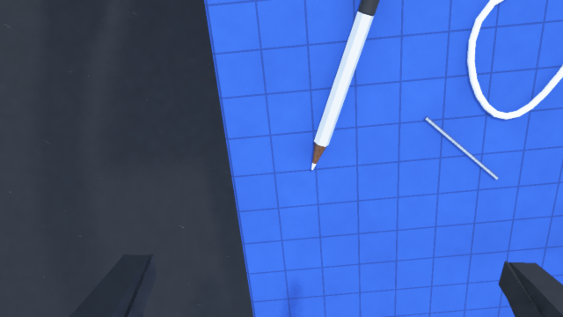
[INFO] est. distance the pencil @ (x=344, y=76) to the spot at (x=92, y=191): 991 mm
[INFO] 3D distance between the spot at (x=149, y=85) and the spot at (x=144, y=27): 126 mm
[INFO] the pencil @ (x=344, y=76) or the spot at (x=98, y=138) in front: the pencil @ (x=344, y=76)
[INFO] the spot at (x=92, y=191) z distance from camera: 1150 mm
